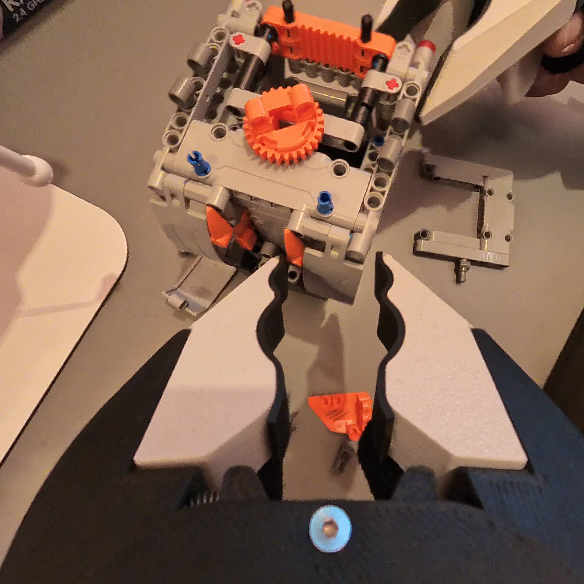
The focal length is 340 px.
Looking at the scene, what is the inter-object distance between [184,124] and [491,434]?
0.467ft

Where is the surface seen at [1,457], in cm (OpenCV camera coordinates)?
(-15.2, 8.9, 20.2)

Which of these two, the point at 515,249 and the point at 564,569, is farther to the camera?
the point at 515,249

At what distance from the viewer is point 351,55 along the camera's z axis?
0.136 m

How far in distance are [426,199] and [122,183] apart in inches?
7.95

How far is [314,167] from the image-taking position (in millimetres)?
122

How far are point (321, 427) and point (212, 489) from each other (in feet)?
0.519

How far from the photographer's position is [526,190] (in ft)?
0.786

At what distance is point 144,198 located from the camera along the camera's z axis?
0.227 meters

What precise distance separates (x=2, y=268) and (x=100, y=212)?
0.060 m

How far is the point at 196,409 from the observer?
74mm

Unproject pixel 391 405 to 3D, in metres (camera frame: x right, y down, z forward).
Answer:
(0.022, 0.024, 0.069)

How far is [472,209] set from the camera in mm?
236

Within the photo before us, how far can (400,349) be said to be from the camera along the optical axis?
83 mm

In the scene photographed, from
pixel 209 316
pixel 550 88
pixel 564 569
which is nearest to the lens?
pixel 564 569

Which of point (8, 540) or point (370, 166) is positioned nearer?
point (370, 166)

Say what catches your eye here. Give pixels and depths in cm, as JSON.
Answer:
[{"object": "grey-and-orange brick-built model", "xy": [278, 151], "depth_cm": 12.0}, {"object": "counter", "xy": [103, 72], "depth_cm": 23.6}]

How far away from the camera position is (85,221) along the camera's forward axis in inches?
8.67
